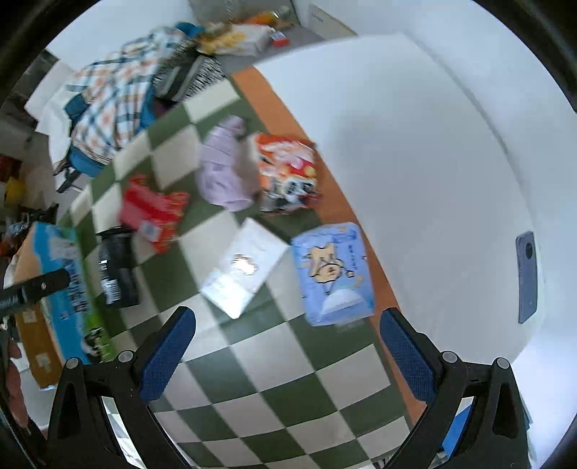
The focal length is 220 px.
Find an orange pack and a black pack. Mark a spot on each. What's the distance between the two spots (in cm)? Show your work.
Orange pack: pixel (289, 168), depth ≈ 19.2 cm
Black pack: pixel (117, 269), depth ≈ 23.5 cm
Difference across the image ≈ 25.0 cm
Depth difference = 23.5 − 19.2 = 4.3 cm
Distance = √(difference across the image² + depth difference²) = √(25.0² + 4.3²) = 25.4 cm
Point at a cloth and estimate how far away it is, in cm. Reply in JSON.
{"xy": [274, 390], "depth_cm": 22.6}
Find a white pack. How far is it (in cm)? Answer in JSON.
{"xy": [245, 269], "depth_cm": 23.0}
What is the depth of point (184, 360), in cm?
23.8
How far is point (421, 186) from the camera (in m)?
0.221
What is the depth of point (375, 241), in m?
0.223
